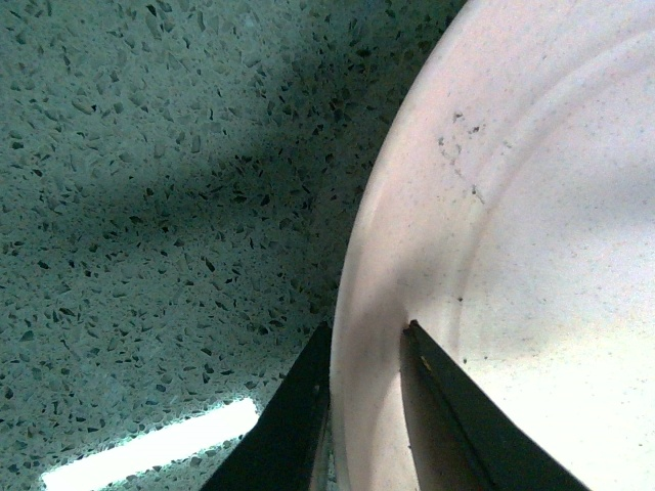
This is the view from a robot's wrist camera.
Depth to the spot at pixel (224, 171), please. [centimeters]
9.5 centimeters.

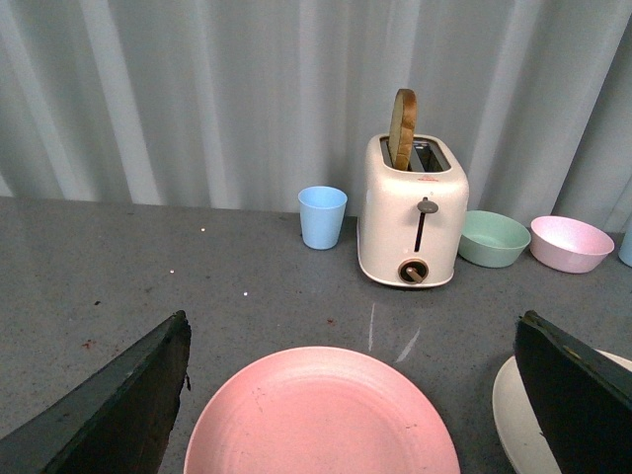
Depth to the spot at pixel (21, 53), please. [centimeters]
59.8 centimeters.

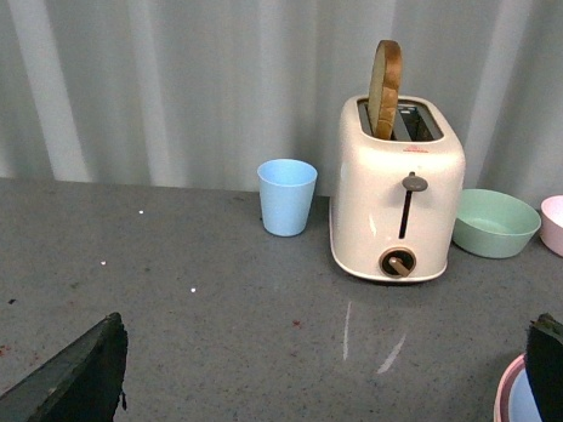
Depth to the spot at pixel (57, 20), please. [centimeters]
63.6 centimeters.

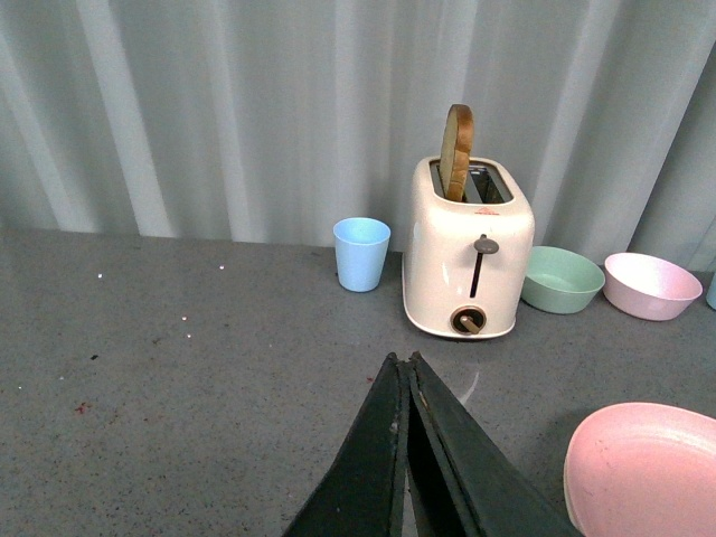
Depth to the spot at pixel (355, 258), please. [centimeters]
57.6 centimeters.

